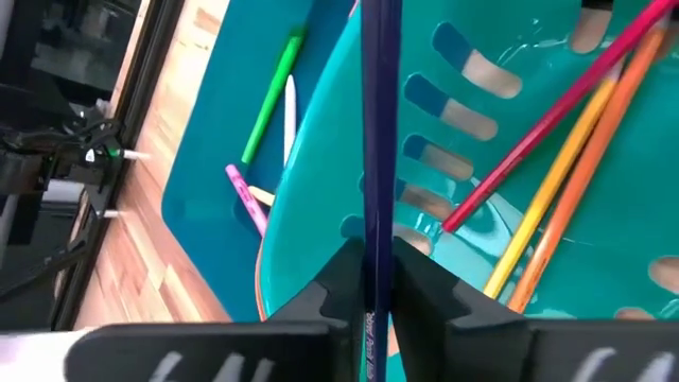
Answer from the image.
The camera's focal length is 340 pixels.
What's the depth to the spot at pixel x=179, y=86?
Approx. 47.3 cm.
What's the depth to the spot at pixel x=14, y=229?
Approx. 88.1 cm.
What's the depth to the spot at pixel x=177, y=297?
Approx. 40.5 cm.
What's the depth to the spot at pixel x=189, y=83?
Approx. 45.6 cm.
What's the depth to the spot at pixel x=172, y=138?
Approx. 46.7 cm.
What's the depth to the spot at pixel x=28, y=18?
Approx. 74.2 cm.
